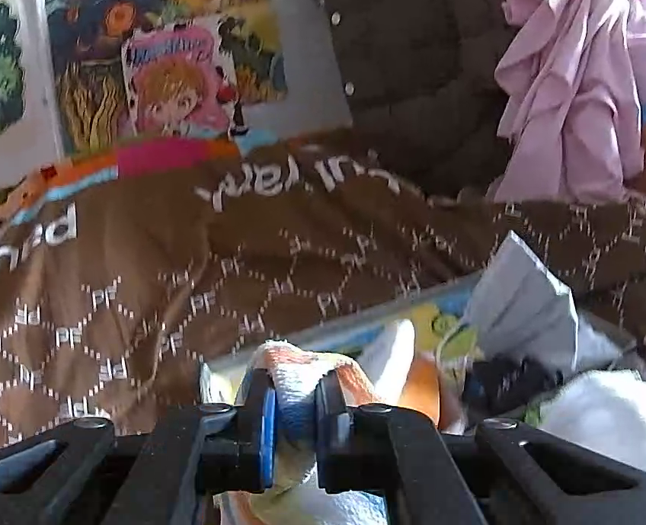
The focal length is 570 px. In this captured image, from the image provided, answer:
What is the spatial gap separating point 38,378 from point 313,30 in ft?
3.415

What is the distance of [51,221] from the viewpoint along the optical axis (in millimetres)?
778

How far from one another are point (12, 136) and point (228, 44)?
0.532 meters

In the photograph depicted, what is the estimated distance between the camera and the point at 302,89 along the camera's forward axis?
130.9 centimetres

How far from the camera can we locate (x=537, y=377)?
1.318 ft

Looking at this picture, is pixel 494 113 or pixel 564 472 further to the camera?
pixel 494 113

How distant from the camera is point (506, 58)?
0.772 m

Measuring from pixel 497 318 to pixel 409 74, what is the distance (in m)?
0.649

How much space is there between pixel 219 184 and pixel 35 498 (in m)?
0.798

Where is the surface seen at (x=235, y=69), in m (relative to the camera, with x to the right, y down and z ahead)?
(-0.197, -0.440, 1.243)

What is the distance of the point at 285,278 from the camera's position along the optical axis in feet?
2.391

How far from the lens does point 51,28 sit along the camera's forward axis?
108.1 cm

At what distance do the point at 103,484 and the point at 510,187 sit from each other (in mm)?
728

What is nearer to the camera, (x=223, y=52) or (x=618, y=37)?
(x=618, y=37)

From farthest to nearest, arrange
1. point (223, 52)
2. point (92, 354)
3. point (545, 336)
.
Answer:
1. point (223, 52)
2. point (92, 354)
3. point (545, 336)

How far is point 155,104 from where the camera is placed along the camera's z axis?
119.7 centimetres

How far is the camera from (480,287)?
1.547 ft

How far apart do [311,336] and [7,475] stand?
1.814 ft

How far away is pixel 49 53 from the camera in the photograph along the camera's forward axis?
42.96 inches

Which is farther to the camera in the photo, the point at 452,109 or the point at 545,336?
the point at 452,109

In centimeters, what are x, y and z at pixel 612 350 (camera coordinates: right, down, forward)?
(23.4, 7.2, 41.6)

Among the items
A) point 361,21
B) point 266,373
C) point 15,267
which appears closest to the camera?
point 266,373

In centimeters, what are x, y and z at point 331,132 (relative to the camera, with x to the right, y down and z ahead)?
(2.1, -29.9, 129.1)
